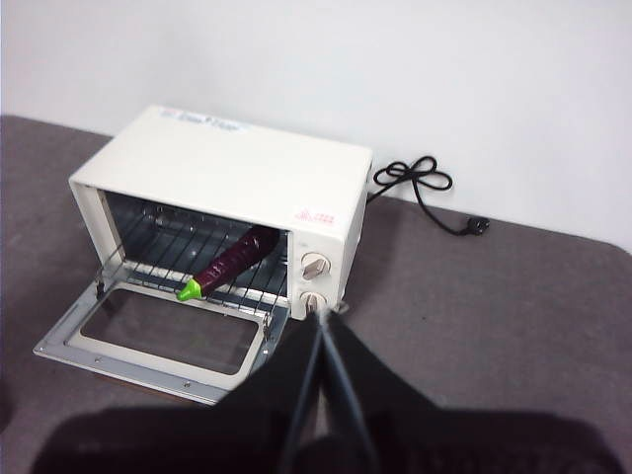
What's the distance from my viewpoint to the surface at <121, 307>?
about 66.3 centimetres
Which sits in front relative to the camera, the surface at <467, 318> or the dark purple eggplant at <233, 260>?
the dark purple eggplant at <233, 260>
Is the cream-white oven at <237, 158> farther from the camera than the surface at <444, 165>, or is it the other way around?
the surface at <444, 165>
Tell me how far into the scene the surface at <42, 198> sits, measured from the camera.
about 82.0 centimetres
